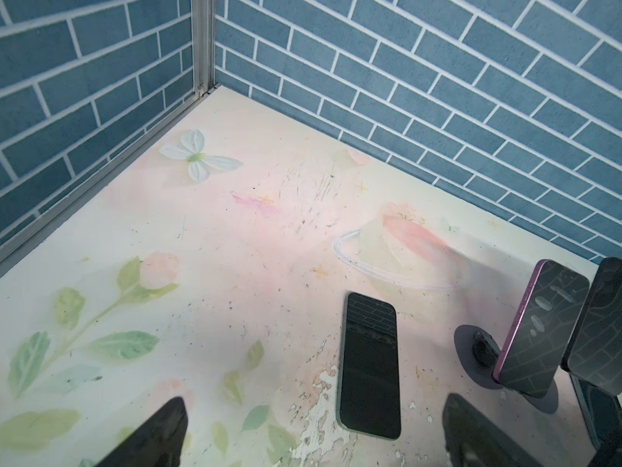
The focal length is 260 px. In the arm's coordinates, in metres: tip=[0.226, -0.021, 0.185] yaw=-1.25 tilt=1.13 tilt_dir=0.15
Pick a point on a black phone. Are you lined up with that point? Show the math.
Black phone: pixel (611, 323)
Going straight down, the gripper lands at: (241, 443)
Offset right in the image ≈ 0.406 m
Offset up in the image ≈ 0.106 m
Image right, in the arm's axes = (cos(yaw), sin(yaw)) = (cos(-1.25), sin(-1.25)) = (0.315, -0.949)
Image up, in the arm's axes = (-sin(yaw), cos(yaw)) = (0.949, 0.315)
Move = offset right × image right + offset up × image up = 0.406 × (0.315, -0.949) + 0.106 × (0.949, 0.315) = (0.228, -0.352) m
Target = tip + move = (0.226, -0.021) + (0.228, -0.352) = (0.454, -0.373) m
Distance to move = √(0.228² + (-0.352)²) = 0.419 m
Lined up (within 0.02 m)? 0.419 ≥ 0.02, so no
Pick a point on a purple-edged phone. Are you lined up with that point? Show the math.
Purple-edged phone: pixel (539, 323)
Going straight down, the gripper lands at: (241, 443)
Offset right in the image ≈ 0.315 m
Offset up in the image ≈ 0.103 m
Image right, in the arm's axes = (cos(yaw), sin(yaw)) = (cos(-1.25), sin(-1.25)) = (0.315, -0.949)
Image up, in the arm's axes = (-sin(yaw), cos(yaw)) = (0.949, 0.315)
Move = offset right × image right + offset up × image up = 0.315 × (0.315, -0.949) + 0.103 × (0.949, 0.315) = (0.197, -0.266) m
Target = tip + move = (0.226, -0.021) + (0.197, -0.266) = (0.423, -0.287) m
Distance to move = √(0.197² + (-0.266)²) = 0.331 m
Lined up (within 0.02 m)? 0.331 ≥ 0.02, so no
